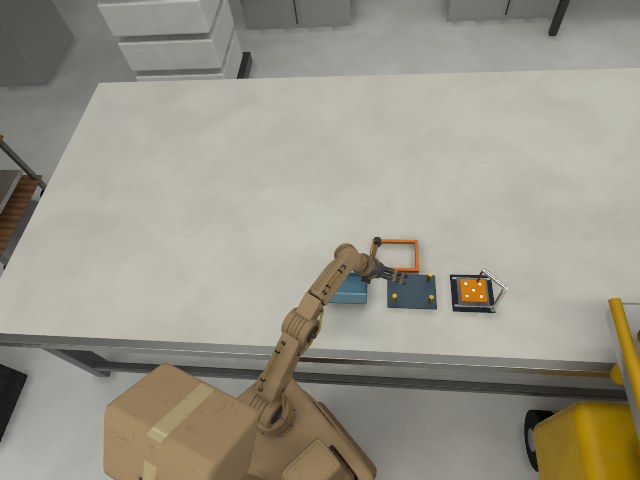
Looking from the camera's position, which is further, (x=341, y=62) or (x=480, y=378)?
(x=341, y=62)

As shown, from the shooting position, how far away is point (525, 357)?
1.50m

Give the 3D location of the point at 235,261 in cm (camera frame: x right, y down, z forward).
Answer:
(-34.5, 8.8, 181.5)

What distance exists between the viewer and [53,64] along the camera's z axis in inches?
158.94

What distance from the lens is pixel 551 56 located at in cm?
352.8

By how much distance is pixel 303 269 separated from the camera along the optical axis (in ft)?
5.79

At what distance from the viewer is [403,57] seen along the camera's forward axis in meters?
3.69

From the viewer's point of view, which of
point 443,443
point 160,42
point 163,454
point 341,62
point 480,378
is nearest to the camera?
point 163,454

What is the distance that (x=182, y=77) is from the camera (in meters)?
3.33

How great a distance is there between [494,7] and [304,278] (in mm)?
3289

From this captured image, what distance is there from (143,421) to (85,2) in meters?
5.38

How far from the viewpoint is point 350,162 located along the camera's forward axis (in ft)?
6.67

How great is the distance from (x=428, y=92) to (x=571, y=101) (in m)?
0.66

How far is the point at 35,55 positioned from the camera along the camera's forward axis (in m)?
3.82

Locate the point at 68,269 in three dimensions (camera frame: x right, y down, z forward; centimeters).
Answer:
(-106.1, 12.4, 187.3)

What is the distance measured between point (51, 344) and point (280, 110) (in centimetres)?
145.7

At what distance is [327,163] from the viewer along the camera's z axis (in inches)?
80.46

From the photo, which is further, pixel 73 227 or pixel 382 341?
pixel 73 227

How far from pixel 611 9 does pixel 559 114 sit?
2.57 m

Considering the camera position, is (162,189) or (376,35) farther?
(376,35)

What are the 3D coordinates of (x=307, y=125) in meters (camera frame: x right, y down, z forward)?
(-0.062, -0.564, 2.185)

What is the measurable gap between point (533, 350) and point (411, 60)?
9.327 feet

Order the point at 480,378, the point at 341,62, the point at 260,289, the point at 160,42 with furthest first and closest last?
the point at 341,62 → the point at 160,42 → the point at 480,378 → the point at 260,289
